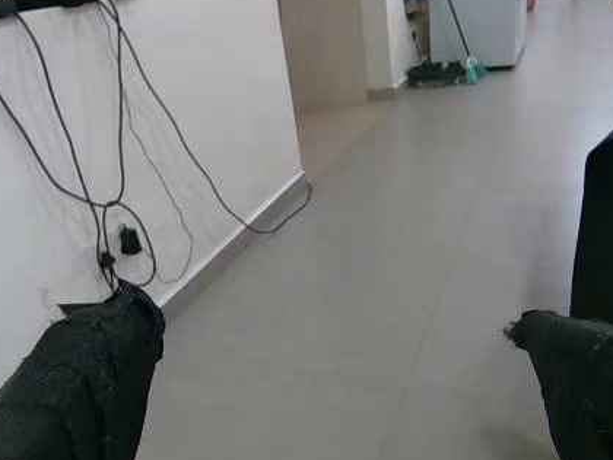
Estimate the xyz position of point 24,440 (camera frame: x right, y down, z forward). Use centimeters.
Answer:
(-3.0, 2.2, 6.2)

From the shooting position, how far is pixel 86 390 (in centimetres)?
7.3

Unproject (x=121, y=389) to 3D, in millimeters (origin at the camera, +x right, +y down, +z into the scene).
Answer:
(-26, 22, 82)

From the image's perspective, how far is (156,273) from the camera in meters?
1.459

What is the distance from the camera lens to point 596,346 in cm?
8.2

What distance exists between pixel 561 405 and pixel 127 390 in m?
0.065

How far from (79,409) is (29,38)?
1203 mm

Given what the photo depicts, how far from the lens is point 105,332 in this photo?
83 mm

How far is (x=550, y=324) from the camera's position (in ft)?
0.323

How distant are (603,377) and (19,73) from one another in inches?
47.08

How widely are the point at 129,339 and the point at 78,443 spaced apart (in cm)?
2.0

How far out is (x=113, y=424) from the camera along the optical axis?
7.9 centimetres

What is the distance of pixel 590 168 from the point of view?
2.398 feet

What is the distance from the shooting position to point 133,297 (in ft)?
0.328

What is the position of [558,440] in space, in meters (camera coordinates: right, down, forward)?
(0.039, 0.033, 0.092)

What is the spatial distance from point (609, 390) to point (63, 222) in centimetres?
124.2

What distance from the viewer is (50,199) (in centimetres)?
116.7
